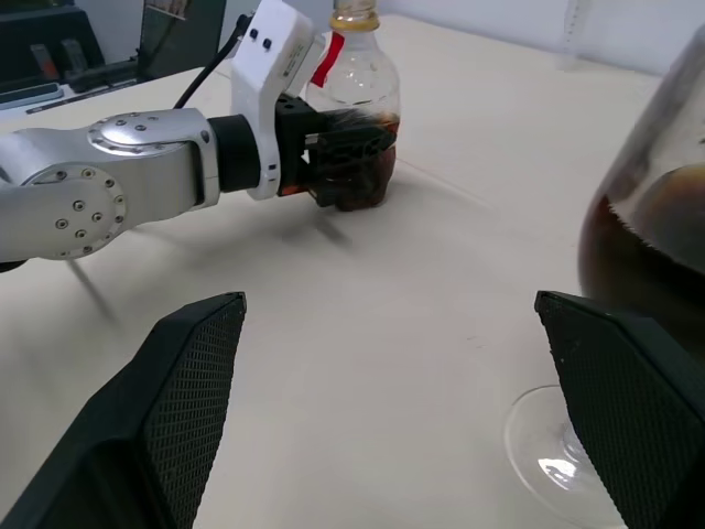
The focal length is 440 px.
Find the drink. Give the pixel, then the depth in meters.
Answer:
(369, 177), 0.327 meters

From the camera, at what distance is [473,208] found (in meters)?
0.340

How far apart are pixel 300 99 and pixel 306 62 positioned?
3.3cm

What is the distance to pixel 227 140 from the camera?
0.872 feet

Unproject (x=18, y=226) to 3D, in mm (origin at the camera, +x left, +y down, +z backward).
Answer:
(159, -18, -208)

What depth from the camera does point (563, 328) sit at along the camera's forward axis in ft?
0.301

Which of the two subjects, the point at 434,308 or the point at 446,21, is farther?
the point at 446,21

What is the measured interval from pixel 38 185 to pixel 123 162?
0.041 meters

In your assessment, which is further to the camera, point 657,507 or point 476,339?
point 476,339

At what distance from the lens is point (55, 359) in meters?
0.245

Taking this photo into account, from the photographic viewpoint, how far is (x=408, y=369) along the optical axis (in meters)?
0.235

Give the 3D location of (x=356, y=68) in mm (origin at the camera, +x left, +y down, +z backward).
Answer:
(-6, -133, -295)

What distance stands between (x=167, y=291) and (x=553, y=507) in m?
0.244

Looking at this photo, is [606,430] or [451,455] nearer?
[606,430]

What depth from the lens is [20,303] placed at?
0.278 meters

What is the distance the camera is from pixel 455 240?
313 mm

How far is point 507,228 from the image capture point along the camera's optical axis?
12.60 inches

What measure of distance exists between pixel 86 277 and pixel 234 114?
0.493 ft
